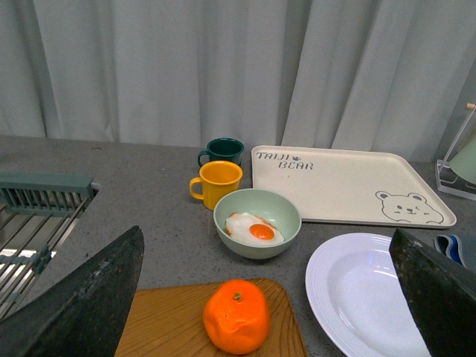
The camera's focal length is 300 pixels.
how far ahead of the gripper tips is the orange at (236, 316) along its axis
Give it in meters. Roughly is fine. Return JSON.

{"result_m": 0.11}

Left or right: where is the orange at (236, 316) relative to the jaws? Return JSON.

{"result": "left"}

